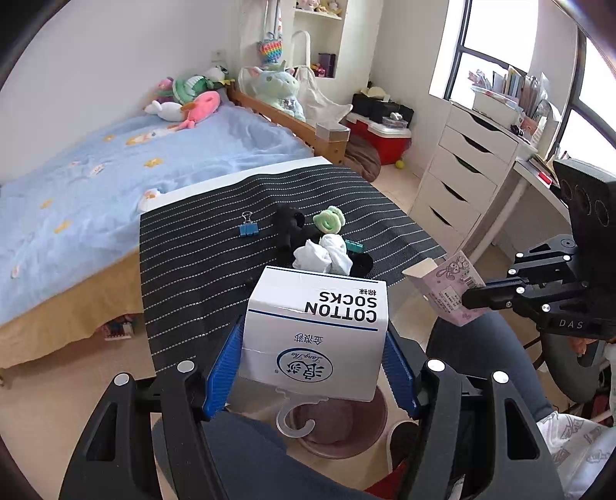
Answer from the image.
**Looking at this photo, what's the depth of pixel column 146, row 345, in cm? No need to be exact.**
62 cm.

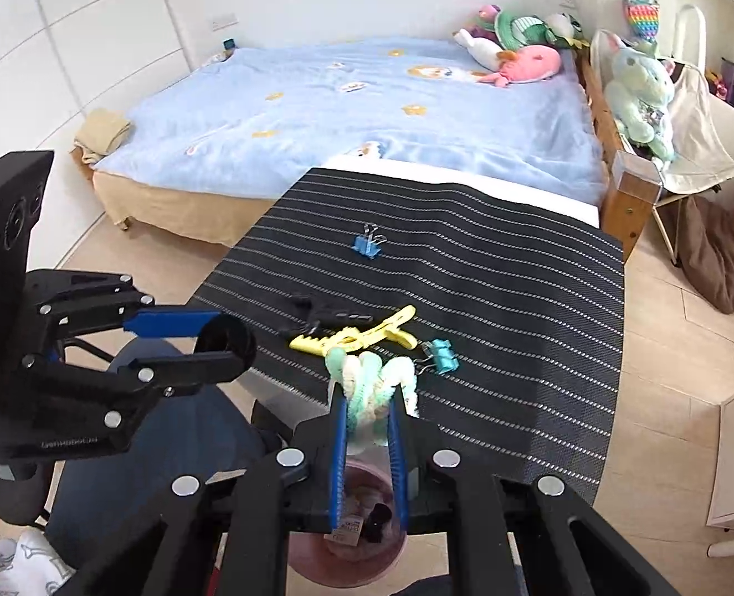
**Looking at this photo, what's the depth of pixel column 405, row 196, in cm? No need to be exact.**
40 cm.

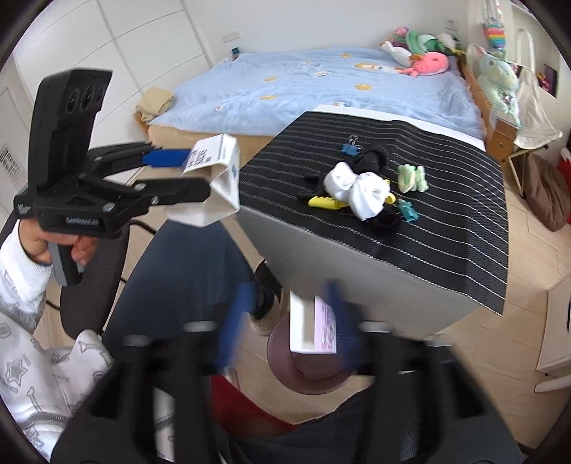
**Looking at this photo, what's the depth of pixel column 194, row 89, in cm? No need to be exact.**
116 cm.

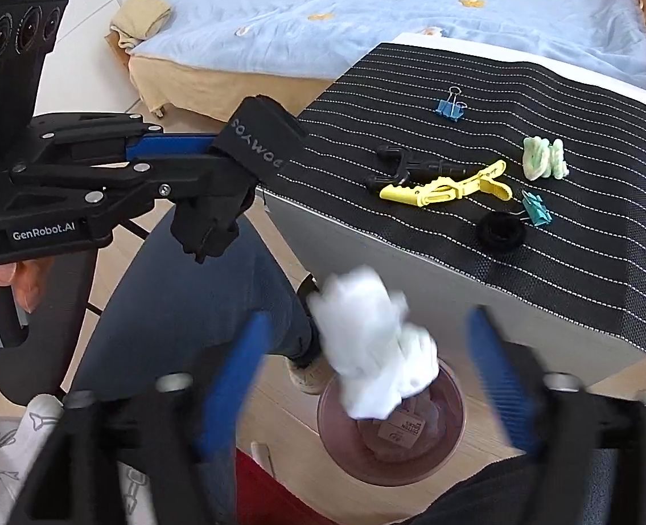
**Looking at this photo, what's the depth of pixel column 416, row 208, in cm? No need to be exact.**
27 cm.

